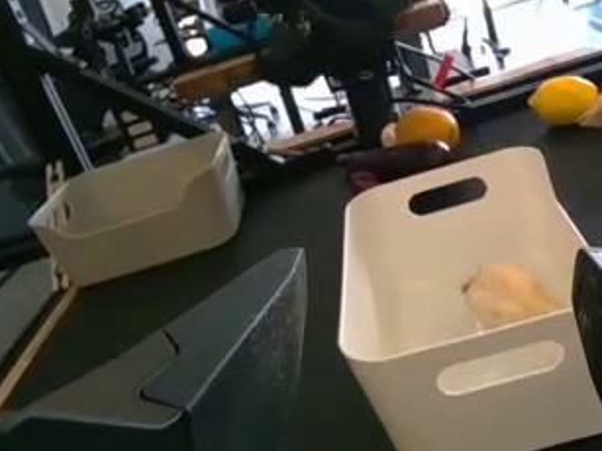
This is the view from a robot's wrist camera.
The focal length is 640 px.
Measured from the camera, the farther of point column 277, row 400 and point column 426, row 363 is point column 426, row 363.
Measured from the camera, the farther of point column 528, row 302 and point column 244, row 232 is point column 244, row 232.
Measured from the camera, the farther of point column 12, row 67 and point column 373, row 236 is point column 12, row 67.
